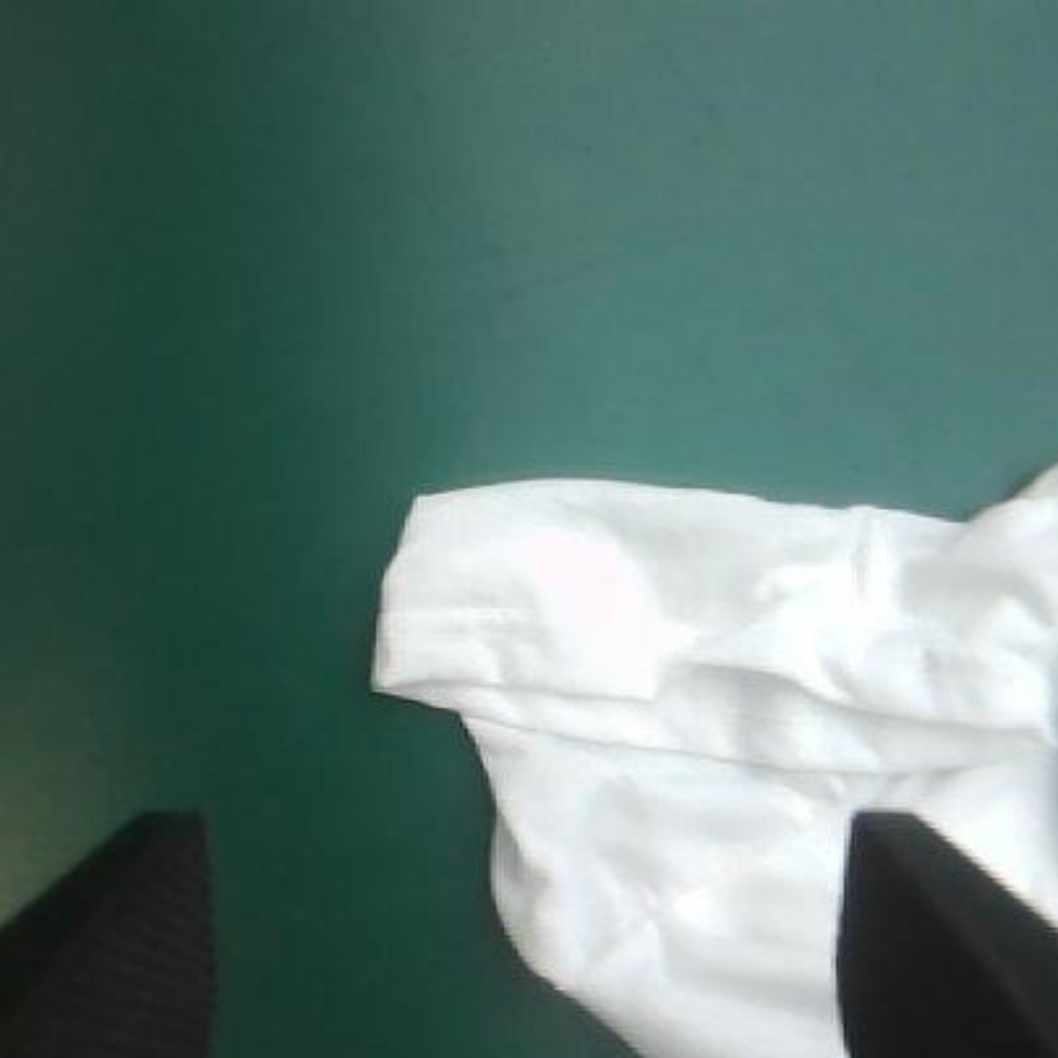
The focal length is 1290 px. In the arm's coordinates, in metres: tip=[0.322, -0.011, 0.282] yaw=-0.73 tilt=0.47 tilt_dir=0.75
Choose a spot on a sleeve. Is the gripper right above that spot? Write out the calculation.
Sleeve: at (609, 612)
Spot straight below the gripper: (494, 776)
Error right in the picture ~ 0.031 m
Error up in the picture ~ 0.041 m
Picture right, in the arm's axes = (cos(yaw), sin(yaw)) = (cos(-0.73), sin(-0.73)) = (0.745, -0.667)
Picture up, in the arm's axes = (-sin(yaw), cos(yaw)) = (0.667, 0.745)
Move = error right * picture right + error up * picture up = 0.031 * (0.745, -0.667) + 0.041 * (0.667, 0.745) = (0.050, 0.010) m
Goal = tip + move = (0.322, -0.011) + (0.050, 0.010) = (0.372, -0.001) m
Length of the move = sqrt(0.050**2 + 0.010**2) = 0.051 m
Lined up (within 0.02 m)? 0.051 >= 0.02, so no
